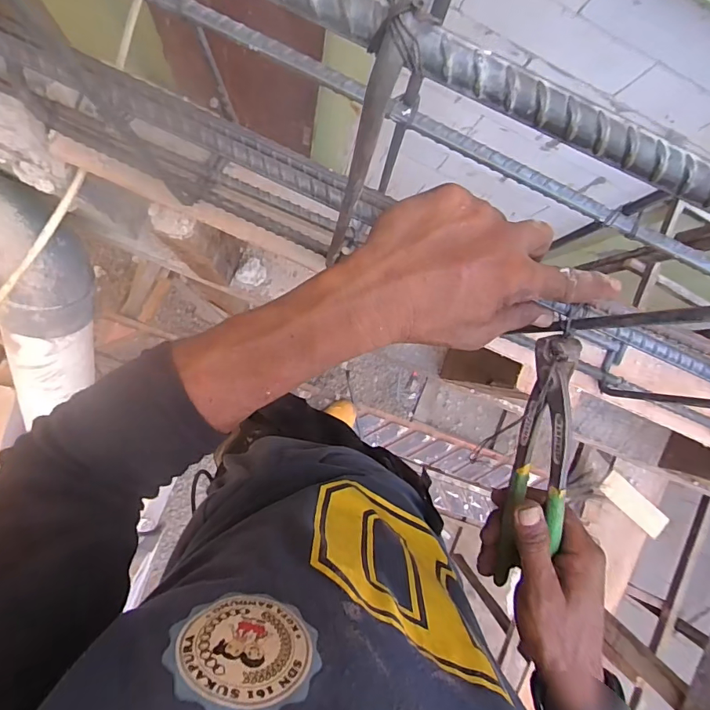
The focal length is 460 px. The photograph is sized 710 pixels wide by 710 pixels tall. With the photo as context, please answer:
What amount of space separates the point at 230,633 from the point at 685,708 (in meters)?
1.189

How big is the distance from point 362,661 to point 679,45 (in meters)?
1.729

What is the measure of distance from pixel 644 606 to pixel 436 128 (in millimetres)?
2070

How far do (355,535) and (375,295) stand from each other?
0.722ft

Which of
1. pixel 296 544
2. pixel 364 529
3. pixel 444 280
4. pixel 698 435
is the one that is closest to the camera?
pixel 444 280

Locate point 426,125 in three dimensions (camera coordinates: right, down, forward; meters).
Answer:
(0.044, -0.141, 0.284)

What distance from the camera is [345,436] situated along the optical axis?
2.165 feet

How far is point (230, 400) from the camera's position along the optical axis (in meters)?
0.282

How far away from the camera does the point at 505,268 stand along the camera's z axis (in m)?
0.255

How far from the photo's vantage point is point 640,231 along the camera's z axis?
1.007ft

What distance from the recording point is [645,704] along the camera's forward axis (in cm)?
107.7

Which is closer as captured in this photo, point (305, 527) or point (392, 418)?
point (305, 527)

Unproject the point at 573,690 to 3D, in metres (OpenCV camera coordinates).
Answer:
(0.147, 0.226, 0.309)

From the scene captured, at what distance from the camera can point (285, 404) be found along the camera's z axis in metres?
0.713

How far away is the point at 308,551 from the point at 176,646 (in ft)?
0.396

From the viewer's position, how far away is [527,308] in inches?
11.80

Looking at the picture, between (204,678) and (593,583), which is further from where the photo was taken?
(593,583)

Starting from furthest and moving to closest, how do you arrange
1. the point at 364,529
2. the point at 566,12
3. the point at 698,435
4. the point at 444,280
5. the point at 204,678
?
the point at 566,12 → the point at 698,435 → the point at 364,529 → the point at 444,280 → the point at 204,678

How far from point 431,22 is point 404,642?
0.965 feet

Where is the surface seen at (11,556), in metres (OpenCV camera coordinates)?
(-0.165, 0.096, 0.220)

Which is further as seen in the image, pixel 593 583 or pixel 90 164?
pixel 90 164

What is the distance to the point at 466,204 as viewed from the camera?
0.864 ft

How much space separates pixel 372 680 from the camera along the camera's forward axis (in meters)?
0.222
